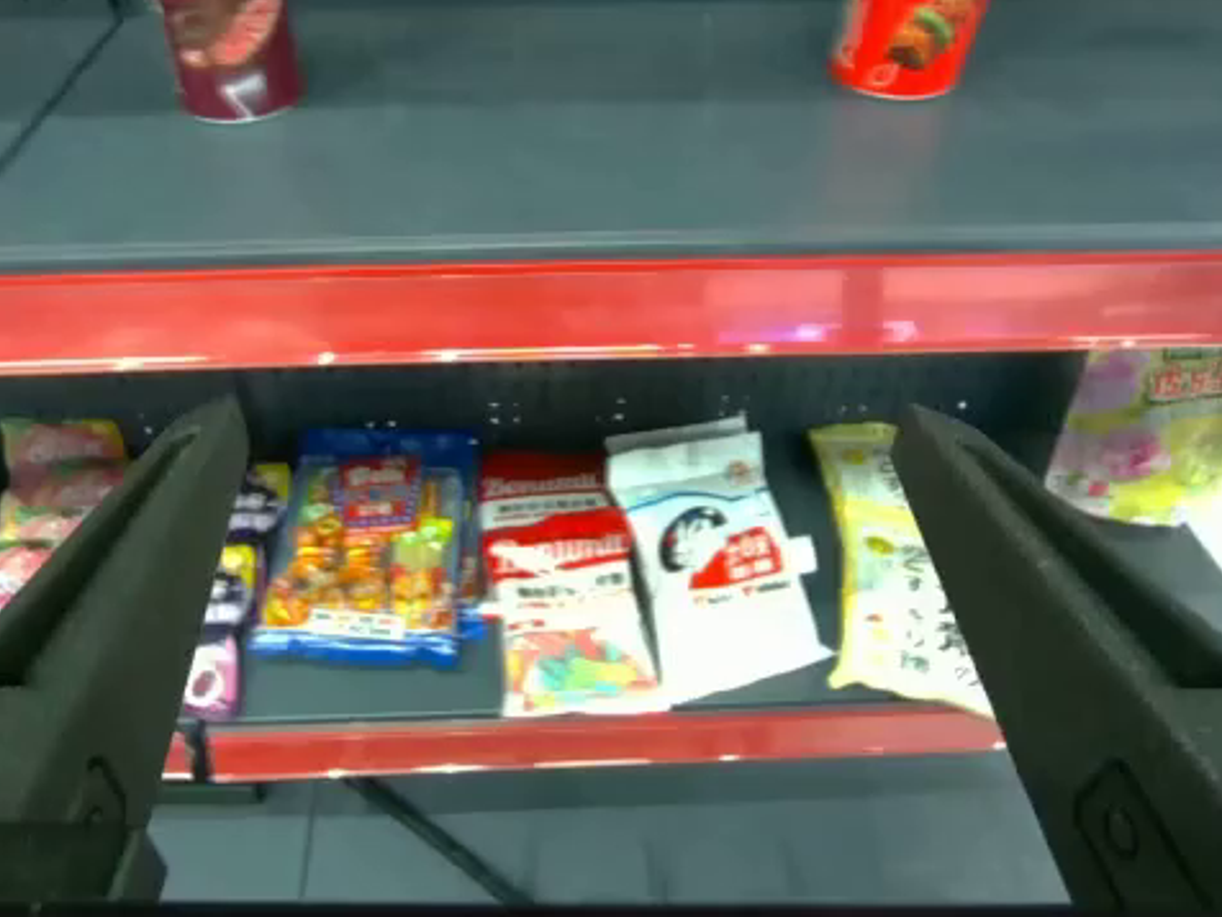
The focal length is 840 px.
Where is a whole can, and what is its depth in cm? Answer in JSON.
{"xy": [209, 57], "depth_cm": 39.9}
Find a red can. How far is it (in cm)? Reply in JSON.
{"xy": [910, 29], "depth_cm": 40.9}
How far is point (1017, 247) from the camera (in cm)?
33.7
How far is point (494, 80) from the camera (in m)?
0.45
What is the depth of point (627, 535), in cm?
68.4
